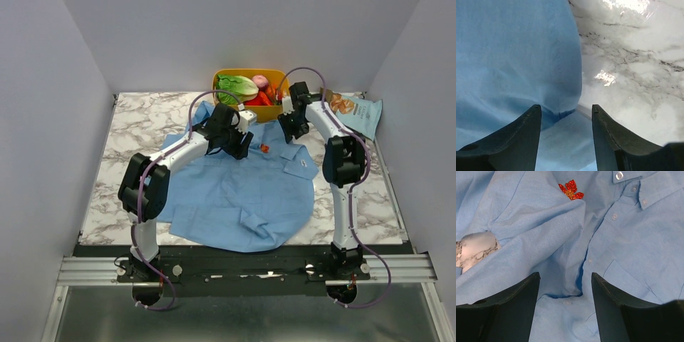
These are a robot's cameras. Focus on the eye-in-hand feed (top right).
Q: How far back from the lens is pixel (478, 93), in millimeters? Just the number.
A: 160
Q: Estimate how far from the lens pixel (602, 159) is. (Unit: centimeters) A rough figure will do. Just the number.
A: 10
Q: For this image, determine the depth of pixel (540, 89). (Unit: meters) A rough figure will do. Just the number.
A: 0.16
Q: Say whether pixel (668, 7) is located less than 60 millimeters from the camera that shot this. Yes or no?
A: No.
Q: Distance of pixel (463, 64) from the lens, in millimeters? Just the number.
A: 145
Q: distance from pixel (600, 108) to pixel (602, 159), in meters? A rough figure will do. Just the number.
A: 0.04
